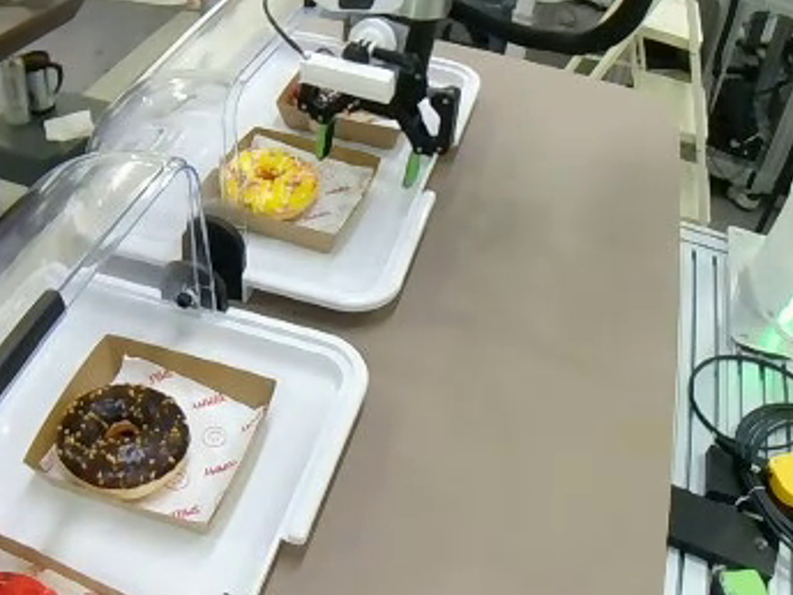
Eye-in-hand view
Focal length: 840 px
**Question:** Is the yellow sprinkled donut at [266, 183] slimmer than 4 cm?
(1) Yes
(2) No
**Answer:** (2)

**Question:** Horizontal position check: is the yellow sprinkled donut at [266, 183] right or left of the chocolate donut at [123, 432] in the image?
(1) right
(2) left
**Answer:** (1)

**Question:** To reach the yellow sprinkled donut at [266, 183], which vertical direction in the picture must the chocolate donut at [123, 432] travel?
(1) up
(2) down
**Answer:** (1)

